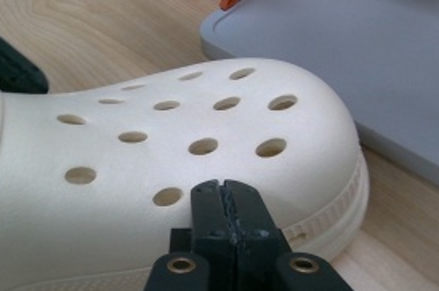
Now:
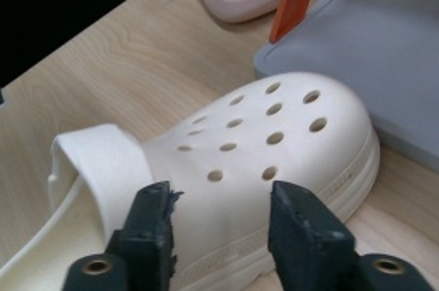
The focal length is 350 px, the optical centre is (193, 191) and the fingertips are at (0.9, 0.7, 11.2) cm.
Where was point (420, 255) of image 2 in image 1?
[393, 280]
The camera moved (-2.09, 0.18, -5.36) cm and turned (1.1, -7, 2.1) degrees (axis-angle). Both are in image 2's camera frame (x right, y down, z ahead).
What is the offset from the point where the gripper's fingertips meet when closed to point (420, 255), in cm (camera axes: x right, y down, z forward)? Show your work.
In image 1: (393, 280)
Lens distortion: small
Corrected for the turn = (393, 280) rotated by (-1.1, 7, -2.1) degrees = (459, 286)
Shift in x = 459 - 420 = 39 px
Pixels from centre = 459 - 193 = 266 px
Depth = (focal length * move right - pixels from centre * move ahead) / shift = (350 * (-2.09) - 266 * (-5.36)) / 39 = (-731.5 - (-1425.76)) / 39 = 694.26 / 39 = 17.8 cm
Right of the camera ≈ 11.7 cm
Down from the camera ≈ 3.3 cm
Offset = (right, down, depth) - fingertips = (11.7, 3.3, 17.8) - (0.9, 0.7, 11.2) = (10.8, 2.6, 6.6) cm
Is that point where the fingertips would close? no
